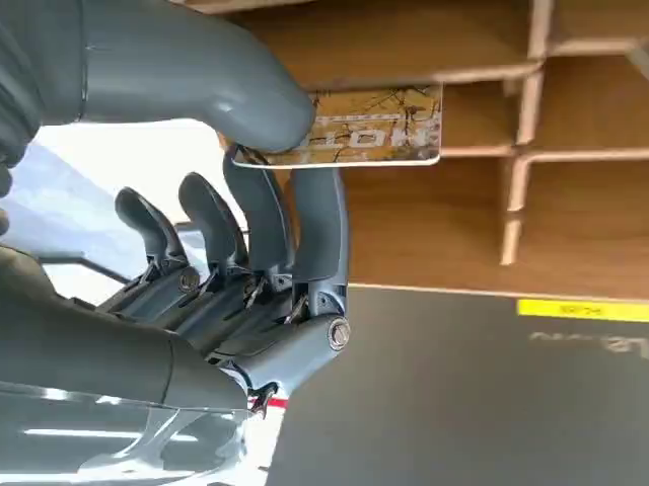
Work out how far the spot at (636, 424) is from the camera's viewpoint. Use cm. Round it.
23 cm

Work out how far the spot at (566, 139) is from the camera's viewpoint. Use cm. Round it.
14 cm

Work out how far the spot at (604, 117) is from the camera's viewpoint. Use cm. Round it.
14 cm

Work out how far the spot at (565, 325) is from the camera's viewpoint. Use cm. Round it.
28 cm

Work out how far the spot at (558, 379) is from the camera's viewpoint. Use cm. Round it.
26 cm

Work out how far the spot at (473, 28) is from the camera's viewpoint. Use cm. Round it.
13 cm

